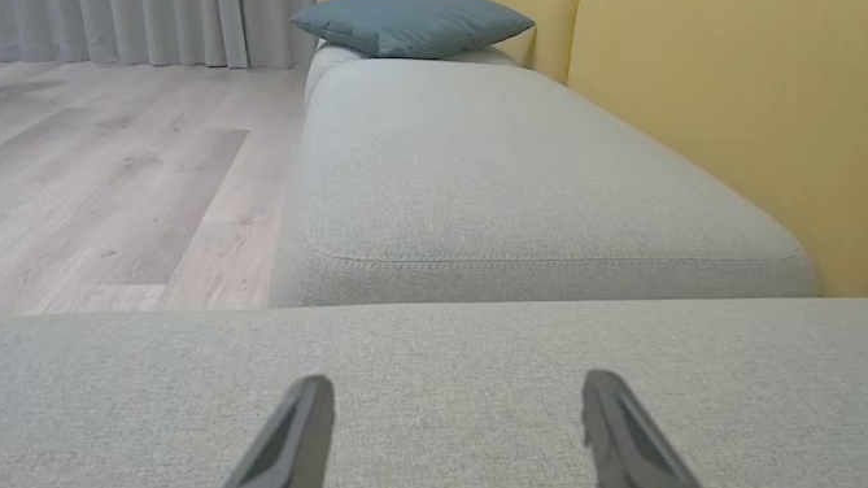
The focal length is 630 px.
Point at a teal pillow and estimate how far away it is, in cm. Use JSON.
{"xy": [428, 22], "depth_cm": 154.9}
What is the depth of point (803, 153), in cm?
73.2
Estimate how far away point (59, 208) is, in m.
1.50
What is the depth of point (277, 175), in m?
1.83
